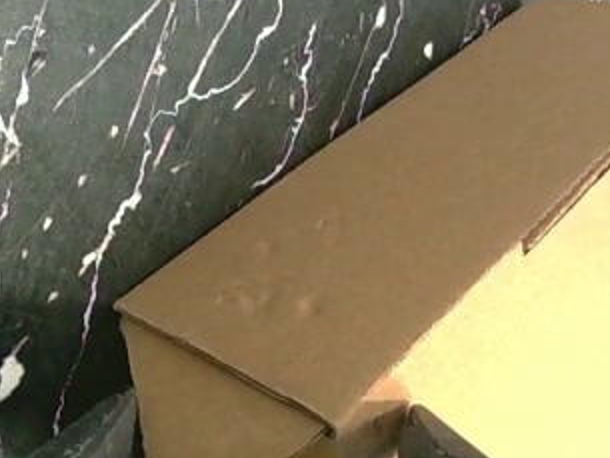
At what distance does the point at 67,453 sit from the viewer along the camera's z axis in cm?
10.8

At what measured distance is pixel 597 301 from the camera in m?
0.209

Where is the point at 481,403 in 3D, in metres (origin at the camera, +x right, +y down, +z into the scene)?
(0.038, 0.037, 0.167)

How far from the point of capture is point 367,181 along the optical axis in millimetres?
183

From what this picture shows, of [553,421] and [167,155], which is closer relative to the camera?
[167,155]

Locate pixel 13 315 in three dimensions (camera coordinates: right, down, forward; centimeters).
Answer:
(-5.4, 1.6, 14.3)

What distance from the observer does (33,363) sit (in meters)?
0.149

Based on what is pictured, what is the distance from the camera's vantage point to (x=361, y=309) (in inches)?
5.78

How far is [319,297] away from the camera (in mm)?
151

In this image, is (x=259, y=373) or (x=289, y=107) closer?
(x=259, y=373)

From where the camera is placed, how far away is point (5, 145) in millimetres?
134

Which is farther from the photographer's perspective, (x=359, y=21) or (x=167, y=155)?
(x=359, y=21)

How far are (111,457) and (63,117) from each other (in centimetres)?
6.1

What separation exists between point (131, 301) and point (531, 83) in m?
0.119

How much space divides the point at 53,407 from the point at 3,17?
0.075 m

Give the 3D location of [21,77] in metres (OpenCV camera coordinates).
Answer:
(-0.048, -0.025, 0.133)

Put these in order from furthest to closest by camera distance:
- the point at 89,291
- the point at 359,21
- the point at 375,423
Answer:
the point at 359,21 → the point at 89,291 → the point at 375,423

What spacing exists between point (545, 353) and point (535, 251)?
3.7cm

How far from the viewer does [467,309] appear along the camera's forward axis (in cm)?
14.8

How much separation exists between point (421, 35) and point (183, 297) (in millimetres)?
110

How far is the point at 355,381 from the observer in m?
0.131

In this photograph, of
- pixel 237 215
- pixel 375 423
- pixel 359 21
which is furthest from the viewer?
pixel 359 21
